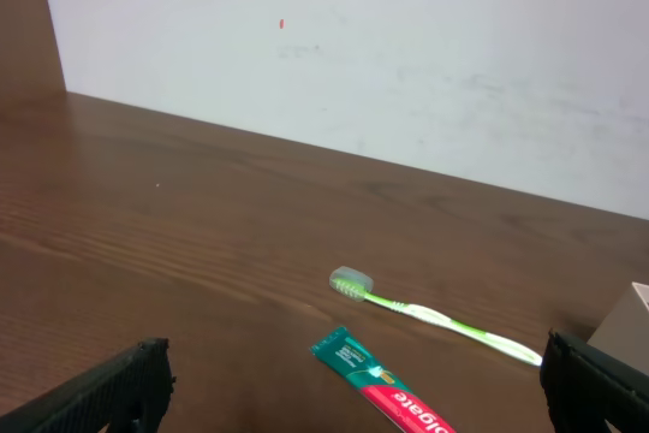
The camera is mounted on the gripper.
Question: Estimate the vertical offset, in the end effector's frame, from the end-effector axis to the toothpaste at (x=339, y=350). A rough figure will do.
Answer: 6 in down

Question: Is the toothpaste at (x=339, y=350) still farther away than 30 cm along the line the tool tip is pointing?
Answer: No

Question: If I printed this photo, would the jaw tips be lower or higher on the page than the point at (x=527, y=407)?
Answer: Higher

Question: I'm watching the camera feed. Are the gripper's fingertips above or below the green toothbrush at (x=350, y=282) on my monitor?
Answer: Below

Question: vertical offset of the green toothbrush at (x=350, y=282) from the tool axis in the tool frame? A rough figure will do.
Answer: 5 in down

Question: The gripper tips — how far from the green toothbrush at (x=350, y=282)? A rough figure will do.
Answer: 10 in

